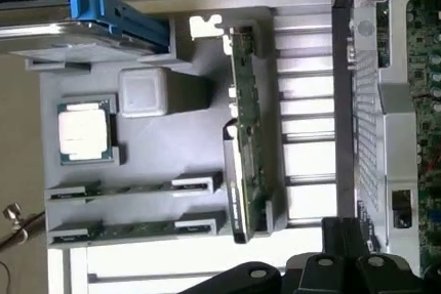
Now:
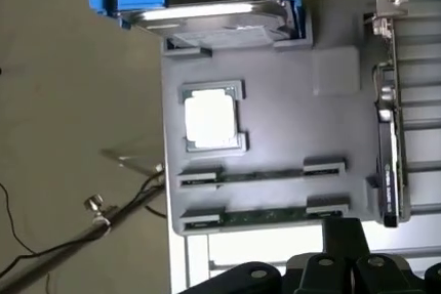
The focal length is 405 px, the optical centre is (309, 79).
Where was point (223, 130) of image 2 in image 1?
[96, 144]
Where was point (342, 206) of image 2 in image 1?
[209, 220]
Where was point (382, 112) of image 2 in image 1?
[229, 128]
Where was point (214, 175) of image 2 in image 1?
[84, 189]
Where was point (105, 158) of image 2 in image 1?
hidden
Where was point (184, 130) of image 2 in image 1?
[58, 143]
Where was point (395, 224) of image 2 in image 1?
[244, 241]
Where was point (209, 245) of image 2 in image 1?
[87, 258]
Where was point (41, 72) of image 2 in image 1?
[3, 75]
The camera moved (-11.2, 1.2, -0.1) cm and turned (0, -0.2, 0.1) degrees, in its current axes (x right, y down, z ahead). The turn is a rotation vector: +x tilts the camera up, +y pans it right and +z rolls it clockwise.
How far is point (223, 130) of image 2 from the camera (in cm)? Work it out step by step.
Match in image 1: (96, 144)
Lens distortion: small
Without the rotation = (96, 144) rotated by (0, 0.2, -0.1) degrees = (98, 144)
Parallax in x = 98 - 223 = -125 px
Pixels from centre = 98 - 309 = -211 px
Depth = (focal length * move right - pixels from centre * move ahead) / parallax = (405 * (-11.2) - (-211) * (-0.1)) / (-125) = (-4536 - 21.1) / (-125) = -4557.1 / (-125) = 36.5 cm
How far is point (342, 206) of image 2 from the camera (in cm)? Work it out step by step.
Match in image 1: (209, 220)
Lens distortion: small
Without the rotation = (209, 220) rotated by (0, 0.2, -0.1) degrees = (211, 220)
Parallax in x = 211 - 342 = -131 px
Pixels from centre = 211 - 309 = -98 px
Depth = (focal length * move right - pixels from centre * move ahead) / parallax = (405 * (-11.2) - (-98) * (-0.1)) / (-131) = (-4536 - 9.8) / (-131) = -4545.8 / (-131) = 34.7 cm
